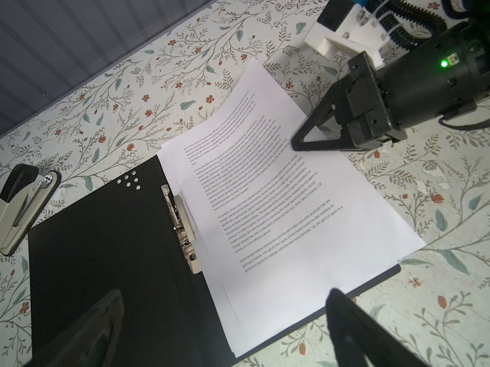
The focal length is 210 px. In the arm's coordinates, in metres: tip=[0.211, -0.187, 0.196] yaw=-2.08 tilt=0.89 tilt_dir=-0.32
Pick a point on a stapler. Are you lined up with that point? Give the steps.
Stapler: pixel (18, 206)
Spot straight below the gripper: (255, 287)
Offset right in the picture ~ -0.400 m
Offset up in the picture ~ 0.121 m
Picture right, in the arm's axes = (cos(yaw), sin(yaw)) = (cos(-2.08), sin(-2.08)) = (-0.487, -0.873)
Picture up, in the arm's axes = (-sin(yaw), cos(yaw)) = (0.873, -0.487)
Move = offset right * picture right + offset up * picture up = -0.400 * (-0.487, -0.873) + 0.121 * (0.873, -0.487) = (0.300, 0.290) m
Target = tip + move = (0.211, -0.187) + (0.300, 0.290) = (0.511, 0.103) m
Length of the move = sqrt(0.300**2 + 0.290**2) = 0.417 m
Lined up (within 0.02 m)? 0.417 >= 0.02, so no
